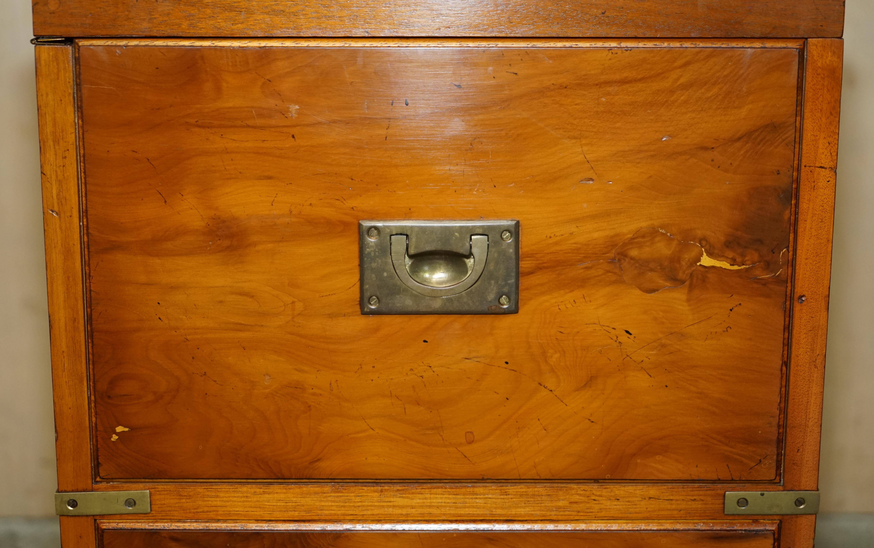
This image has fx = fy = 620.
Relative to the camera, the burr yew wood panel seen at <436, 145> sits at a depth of 0.344 m.
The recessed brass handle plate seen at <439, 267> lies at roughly 0.361 m from the camera.
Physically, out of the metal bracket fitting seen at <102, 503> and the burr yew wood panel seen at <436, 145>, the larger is the burr yew wood panel.
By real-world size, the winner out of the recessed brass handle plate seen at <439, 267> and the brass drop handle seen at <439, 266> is the recessed brass handle plate.
